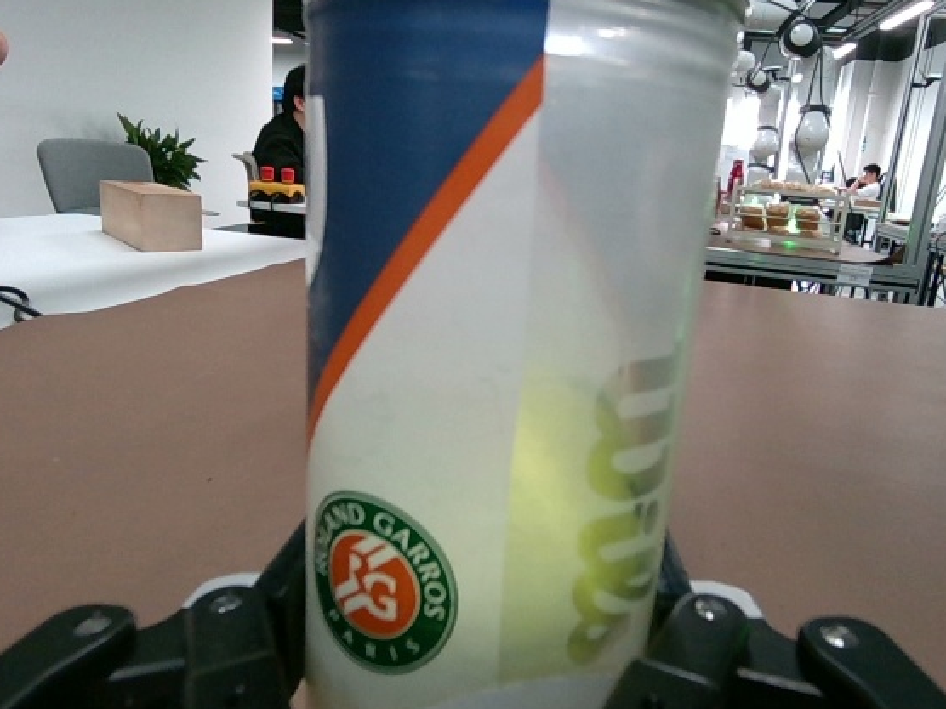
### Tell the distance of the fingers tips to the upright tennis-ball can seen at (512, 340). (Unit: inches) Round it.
about 4 inches

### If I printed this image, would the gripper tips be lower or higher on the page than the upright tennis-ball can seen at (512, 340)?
lower

